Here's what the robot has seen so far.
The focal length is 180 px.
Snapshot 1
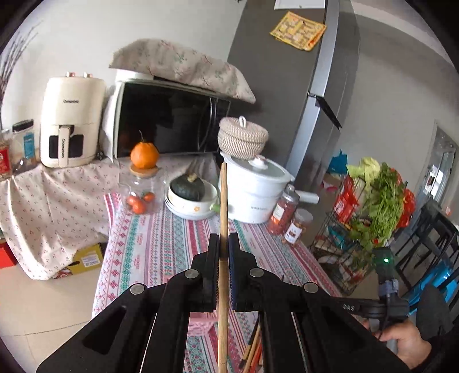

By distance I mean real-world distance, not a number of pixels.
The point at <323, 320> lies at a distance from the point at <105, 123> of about 66.9 cm.
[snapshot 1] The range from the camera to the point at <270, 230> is 57.5 cm.
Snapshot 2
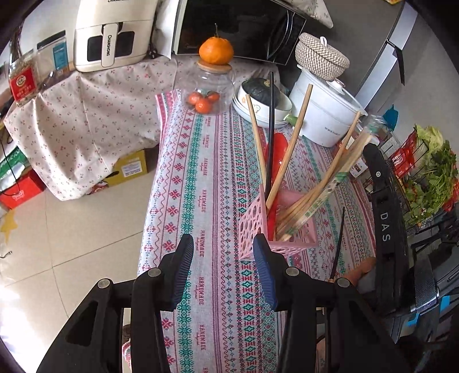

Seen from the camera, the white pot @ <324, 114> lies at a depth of 38.7 cm.
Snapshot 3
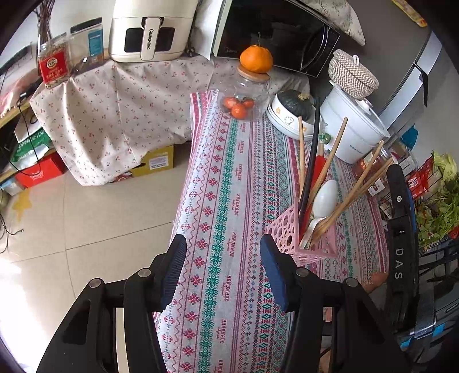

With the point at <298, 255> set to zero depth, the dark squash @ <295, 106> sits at 17.3 cm.
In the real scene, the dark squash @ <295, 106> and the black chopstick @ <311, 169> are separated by 29.0 cm, point to point.
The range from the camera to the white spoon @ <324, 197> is 18.0 cm.
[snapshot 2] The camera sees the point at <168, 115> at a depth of 48.9 cm.
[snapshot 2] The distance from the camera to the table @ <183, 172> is 31.3 cm.
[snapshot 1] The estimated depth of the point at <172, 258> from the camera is 38.4 cm.
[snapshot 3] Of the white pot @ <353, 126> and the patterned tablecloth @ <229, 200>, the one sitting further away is the white pot.
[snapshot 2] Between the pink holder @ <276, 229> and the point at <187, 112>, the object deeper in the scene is the point at <187, 112>.
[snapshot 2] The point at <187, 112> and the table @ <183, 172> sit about 19.3 cm from each other.
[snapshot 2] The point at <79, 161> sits 39.4 cm from the camera.
